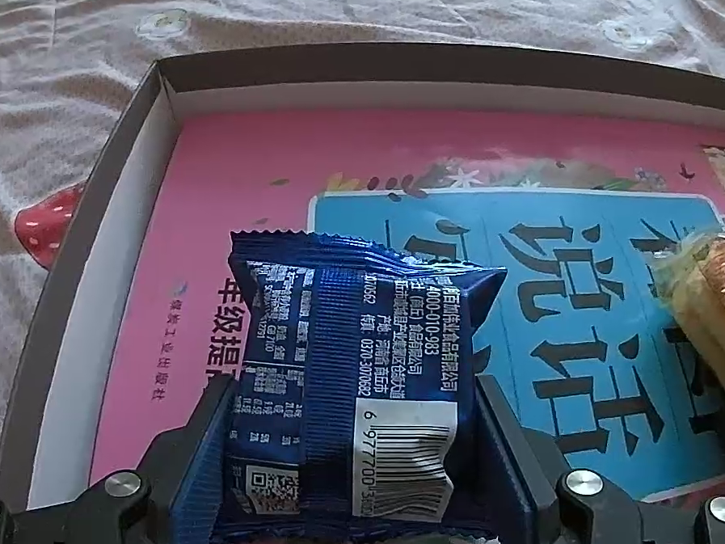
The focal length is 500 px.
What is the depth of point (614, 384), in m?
0.132
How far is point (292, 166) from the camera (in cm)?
18.8
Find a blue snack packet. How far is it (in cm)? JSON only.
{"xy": [352, 431], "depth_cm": 10.0}
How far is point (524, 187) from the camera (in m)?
0.181
